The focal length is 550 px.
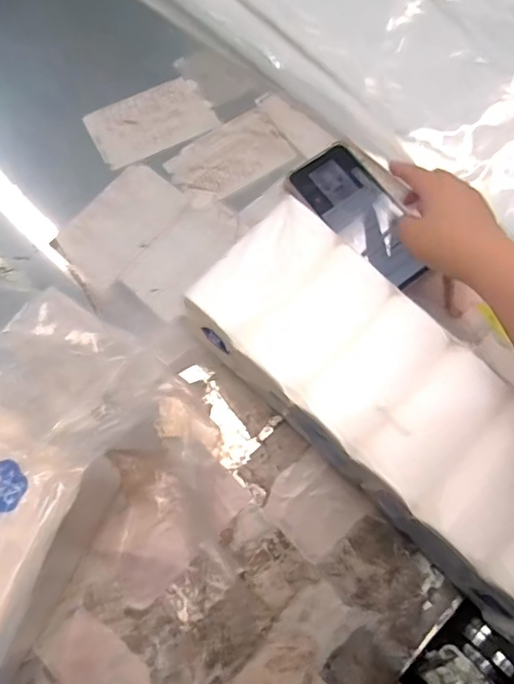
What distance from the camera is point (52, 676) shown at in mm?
432

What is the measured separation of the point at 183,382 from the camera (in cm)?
50.2

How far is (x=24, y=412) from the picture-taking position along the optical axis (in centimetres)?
44.7

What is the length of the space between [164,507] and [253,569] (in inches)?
3.62

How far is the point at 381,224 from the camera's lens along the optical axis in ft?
1.792

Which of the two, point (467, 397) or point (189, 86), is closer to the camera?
point (467, 397)

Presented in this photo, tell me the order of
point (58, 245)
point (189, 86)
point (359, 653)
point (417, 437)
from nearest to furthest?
1. point (417, 437)
2. point (359, 653)
3. point (58, 245)
4. point (189, 86)

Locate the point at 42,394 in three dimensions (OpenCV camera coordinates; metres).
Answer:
(-0.180, 0.044, 0.461)

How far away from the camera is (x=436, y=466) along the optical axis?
0.405m

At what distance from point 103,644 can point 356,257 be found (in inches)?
14.57

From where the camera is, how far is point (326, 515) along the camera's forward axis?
0.482m

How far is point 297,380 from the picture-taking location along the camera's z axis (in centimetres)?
41.9

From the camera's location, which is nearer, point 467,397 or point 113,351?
point 467,397

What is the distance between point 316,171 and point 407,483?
315 millimetres

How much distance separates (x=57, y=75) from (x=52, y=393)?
1.166 ft

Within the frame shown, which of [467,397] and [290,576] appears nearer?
[467,397]

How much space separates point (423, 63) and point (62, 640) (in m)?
0.654

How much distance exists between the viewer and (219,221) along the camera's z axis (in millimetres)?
546

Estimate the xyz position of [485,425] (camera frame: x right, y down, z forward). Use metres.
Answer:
(0.171, 0.062, 0.411)

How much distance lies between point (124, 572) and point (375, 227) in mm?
394

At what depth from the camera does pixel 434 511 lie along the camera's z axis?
39.5 cm

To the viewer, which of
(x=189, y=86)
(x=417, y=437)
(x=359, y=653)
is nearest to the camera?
(x=417, y=437)

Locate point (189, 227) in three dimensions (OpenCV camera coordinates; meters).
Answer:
(-0.067, -0.113, 0.542)
